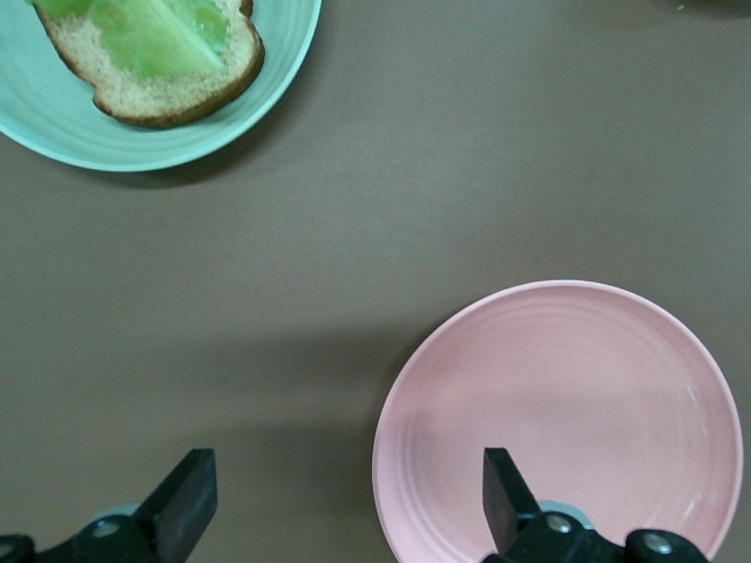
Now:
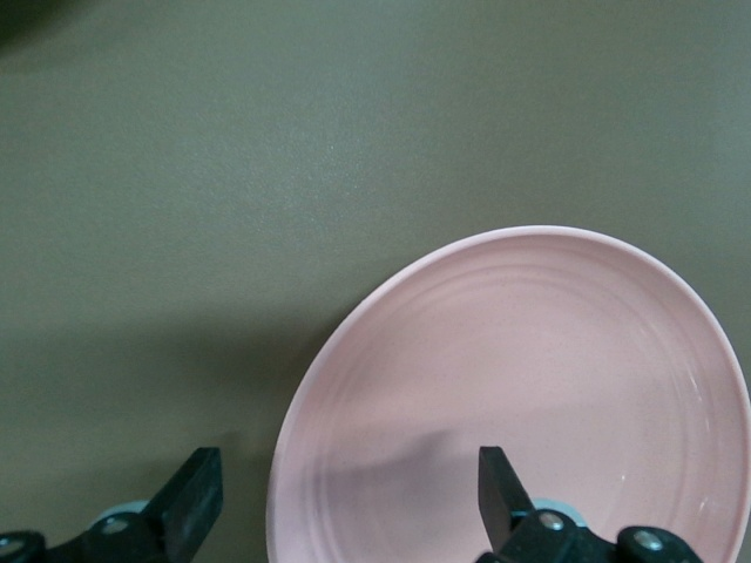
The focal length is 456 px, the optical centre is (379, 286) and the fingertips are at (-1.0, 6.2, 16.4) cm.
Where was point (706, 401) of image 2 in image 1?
[704, 413]
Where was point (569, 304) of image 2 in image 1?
[594, 334]
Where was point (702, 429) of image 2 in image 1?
[701, 436]
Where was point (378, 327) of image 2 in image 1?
[448, 344]
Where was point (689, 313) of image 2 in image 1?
[689, 349]
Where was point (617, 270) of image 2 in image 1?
[632, 312]
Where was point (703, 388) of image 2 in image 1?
[701, 404]
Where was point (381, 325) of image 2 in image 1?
[451, 343]
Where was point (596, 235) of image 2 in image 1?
[614, 288]
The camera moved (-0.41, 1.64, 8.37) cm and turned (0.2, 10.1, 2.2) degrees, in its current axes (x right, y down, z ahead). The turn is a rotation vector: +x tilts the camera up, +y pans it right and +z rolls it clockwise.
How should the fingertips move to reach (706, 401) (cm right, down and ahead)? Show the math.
Match in image 1: (704, 413)
Lens distortion: small
Without the rotation = (704, 413) rotated by (-0.2, -10.1, -2.2) degrees = (600, 392)
Parallax in x = 600 − 706 = -106 px
Pixels from centre = 600 − 379 = 221 px
Depth = (focal length × move right − pixels from centre × move ahead) / parallax = (456 × (-0.41) − 221 × 8.37) / (-106) = (-186.96 − 1849.77) / (-106) = -2036.73 / (-106) = 19.2 cm
Right of the camera ≈ 14.0 cm
Down from the camera ≈ 4.9 cm
Offset = (right, down, depth) − fingertips = (14.0, 4.9, 19.2) − (-1.0, 6.2, 16.4) = (15.0, -1.3, 2.8) cm
If I closed now, would that point be between the fingertips? no
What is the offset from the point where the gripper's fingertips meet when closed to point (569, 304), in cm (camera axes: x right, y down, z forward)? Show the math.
Match in image 1: (594, 334)
Lens distortion: small
Without the rotation = (594, 334) rotated by (-0.2, -10.1, -2.2) degrees = (504, 326)
Parallax in x = 504 − 569 = -65 px
Pixels from centre = 504 − 379 = 125 px
Depth = (focal length × move right − pixels from centre × move ahead) / parallax = (456 × (-0.41) − 125 × 8.37) / (-65) = (-186.96 − 1046.25) / (-65) = -1233.21 / (-65) = 19.0 cm
Right of the camera = (x − centre x) × depth / focal length = (569 − 379) × 19.0 / 456 = 7.9 cm
Down from the camera = (y − centre y) × depth / focal length = (304 − 286) × 19.0 / 456 = 0.8 cm
Offset = (right, down, depth) − fingertips = (7.9, 0.8, 19.0) − (-1.0, 6.2, 16.4) = (8.9, -5.4, 2.6) cm
If I closed now, would that point be between the fingertips? no
